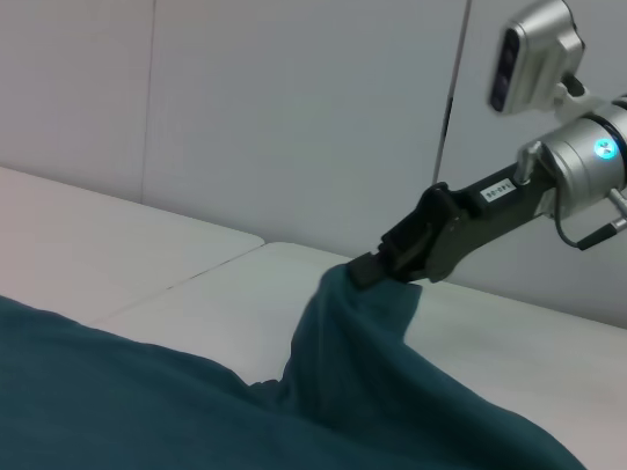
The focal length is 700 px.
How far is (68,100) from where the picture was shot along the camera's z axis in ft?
3.102

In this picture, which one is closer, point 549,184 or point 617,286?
point 549,184

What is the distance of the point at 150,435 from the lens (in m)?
0.422

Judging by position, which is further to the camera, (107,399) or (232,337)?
(232,337)

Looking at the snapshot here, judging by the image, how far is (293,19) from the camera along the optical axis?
80.7cm

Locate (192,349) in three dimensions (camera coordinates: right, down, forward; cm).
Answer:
(-9.3, 8.9, 55.0)

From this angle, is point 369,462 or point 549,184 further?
point 549,184

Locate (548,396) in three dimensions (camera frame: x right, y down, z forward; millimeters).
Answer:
(185, 127, 556)

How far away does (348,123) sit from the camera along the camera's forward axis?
809 millimetres

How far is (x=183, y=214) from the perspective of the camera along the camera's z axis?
92.2 centimetres

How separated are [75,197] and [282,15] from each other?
13.96 inches

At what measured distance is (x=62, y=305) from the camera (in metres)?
0.595

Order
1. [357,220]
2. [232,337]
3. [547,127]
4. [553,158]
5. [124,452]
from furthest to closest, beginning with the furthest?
[357,220] > [547,127] > [232,337] > [553,158] > [124,452]

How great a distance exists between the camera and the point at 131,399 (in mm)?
458

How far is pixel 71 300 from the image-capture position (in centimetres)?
60.5

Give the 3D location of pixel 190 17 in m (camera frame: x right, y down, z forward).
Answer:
(-0.148, -0.262, 0.854)

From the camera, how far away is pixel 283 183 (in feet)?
2.813

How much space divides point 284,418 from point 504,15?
48.8 cm

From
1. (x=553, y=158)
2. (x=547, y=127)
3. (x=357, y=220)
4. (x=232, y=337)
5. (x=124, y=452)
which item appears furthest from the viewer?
(x=357, y=220)

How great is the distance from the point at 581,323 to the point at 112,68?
638 mm

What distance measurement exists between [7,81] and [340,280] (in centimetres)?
69.9

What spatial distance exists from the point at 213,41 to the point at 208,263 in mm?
282

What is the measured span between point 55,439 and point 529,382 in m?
0.363
